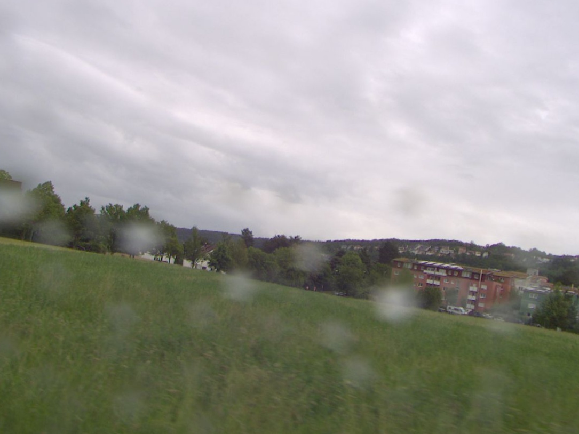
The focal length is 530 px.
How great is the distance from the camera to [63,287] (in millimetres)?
9839

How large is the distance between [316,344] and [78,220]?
249 feet

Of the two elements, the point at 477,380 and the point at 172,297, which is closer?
the point at 477,380

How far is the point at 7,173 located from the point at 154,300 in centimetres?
6842

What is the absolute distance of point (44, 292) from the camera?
904 cm

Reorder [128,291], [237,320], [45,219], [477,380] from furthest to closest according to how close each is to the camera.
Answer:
[45,219] > [128,291] > [237,320] > [477,380]

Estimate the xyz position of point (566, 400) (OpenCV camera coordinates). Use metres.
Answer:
(3.34, 2.15, 6.43)

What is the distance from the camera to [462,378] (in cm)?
726

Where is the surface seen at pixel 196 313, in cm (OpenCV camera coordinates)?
(-182, 181, 1001)

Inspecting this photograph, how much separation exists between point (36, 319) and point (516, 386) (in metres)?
6.43

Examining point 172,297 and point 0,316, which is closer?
point 0,316

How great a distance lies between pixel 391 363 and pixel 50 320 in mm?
4651

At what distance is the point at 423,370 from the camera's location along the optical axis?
7.31 metres

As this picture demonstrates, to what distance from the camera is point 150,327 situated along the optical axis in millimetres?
7663

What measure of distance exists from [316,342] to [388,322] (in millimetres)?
10501

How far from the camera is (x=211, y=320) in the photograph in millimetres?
9365

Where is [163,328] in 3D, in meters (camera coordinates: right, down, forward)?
(-1.85, 1.58, 7.55)

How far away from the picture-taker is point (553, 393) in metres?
7.24

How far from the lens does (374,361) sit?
24.9 feet

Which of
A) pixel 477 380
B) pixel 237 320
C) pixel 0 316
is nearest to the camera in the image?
pixel 0 316

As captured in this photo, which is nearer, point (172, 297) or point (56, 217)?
point (172, 297)

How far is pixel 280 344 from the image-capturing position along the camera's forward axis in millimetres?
6857

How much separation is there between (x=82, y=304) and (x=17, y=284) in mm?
1853
